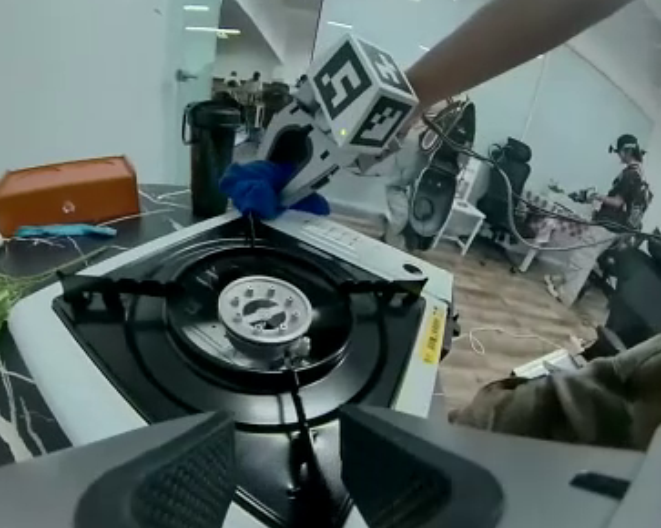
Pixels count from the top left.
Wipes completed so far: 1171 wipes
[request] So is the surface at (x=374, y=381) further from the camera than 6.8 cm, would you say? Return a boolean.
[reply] true
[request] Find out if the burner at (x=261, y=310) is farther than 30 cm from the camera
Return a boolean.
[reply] false
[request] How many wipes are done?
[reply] 1171 wipes have been completed so far.
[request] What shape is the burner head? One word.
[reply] Round
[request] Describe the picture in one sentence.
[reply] A gripper with a marker cube holds a blue cloth at the edge of a portable gas stove on a dark table, with people and chairs in the room behind.
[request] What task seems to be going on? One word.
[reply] Cleaning
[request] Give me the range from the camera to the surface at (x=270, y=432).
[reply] 12.8 cm
